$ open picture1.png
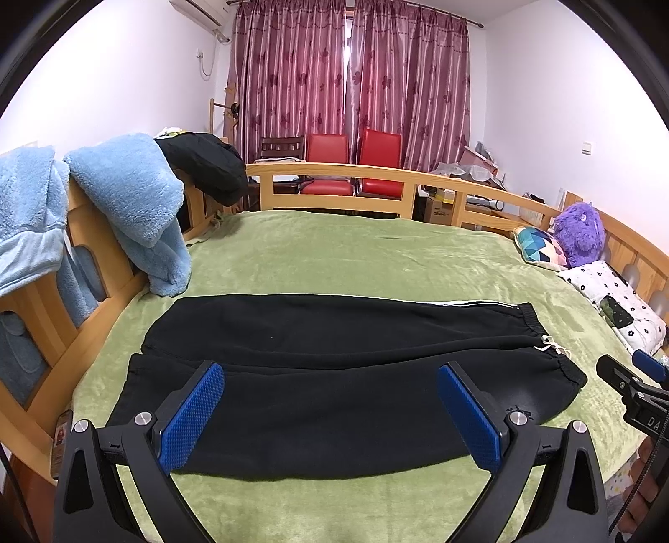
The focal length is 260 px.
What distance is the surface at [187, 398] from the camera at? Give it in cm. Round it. ~8 cm
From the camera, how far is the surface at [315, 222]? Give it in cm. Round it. ~106 cm
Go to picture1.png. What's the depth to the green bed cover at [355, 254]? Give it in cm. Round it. ~84 cm
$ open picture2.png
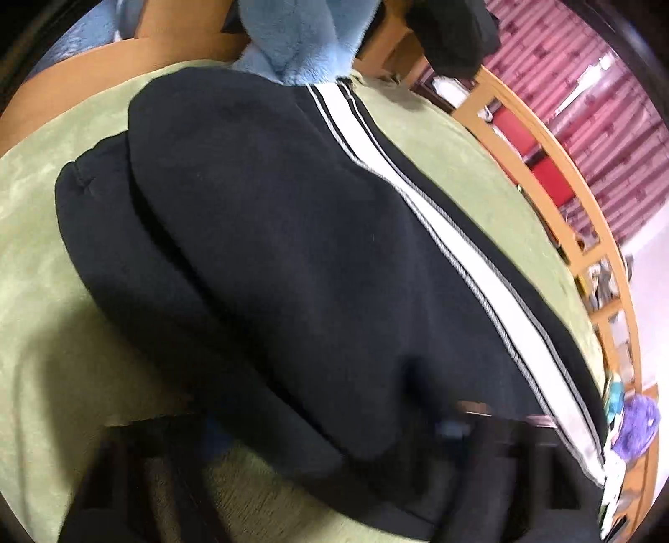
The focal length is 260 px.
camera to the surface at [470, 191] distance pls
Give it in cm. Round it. ~36 cm
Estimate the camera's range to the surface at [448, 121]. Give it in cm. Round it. ~57 cm
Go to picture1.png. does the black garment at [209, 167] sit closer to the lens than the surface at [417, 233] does yep
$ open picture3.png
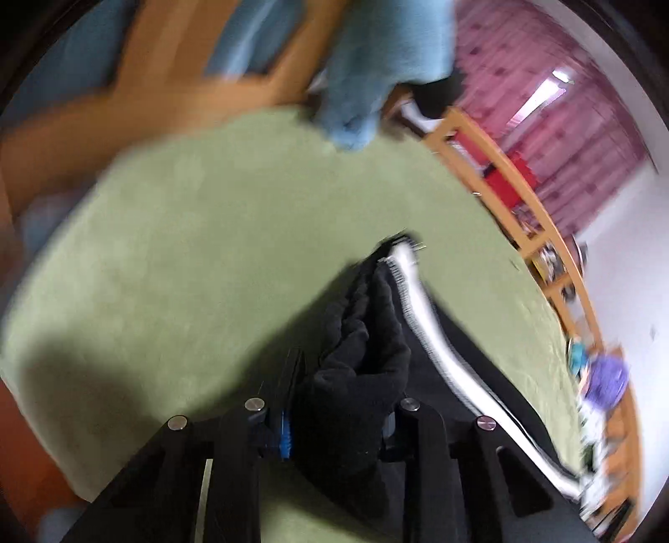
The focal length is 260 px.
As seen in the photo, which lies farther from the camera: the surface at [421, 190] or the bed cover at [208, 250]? the surface at [421, 190]
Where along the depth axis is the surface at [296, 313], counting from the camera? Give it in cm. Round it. ~18 cm
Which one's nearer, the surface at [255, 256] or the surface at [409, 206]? the surface at [255, 256]
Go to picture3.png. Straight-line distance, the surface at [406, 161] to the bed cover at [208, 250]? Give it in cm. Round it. ~66 cm
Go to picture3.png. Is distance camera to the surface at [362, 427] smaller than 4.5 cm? nope
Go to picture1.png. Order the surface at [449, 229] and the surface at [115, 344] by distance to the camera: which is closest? the surface at [115, 344]
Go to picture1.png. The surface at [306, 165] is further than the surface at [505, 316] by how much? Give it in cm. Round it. ~47 cm
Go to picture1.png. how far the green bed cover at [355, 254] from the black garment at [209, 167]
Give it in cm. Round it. ~57 cm
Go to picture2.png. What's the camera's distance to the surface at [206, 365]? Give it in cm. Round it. ~9 cm
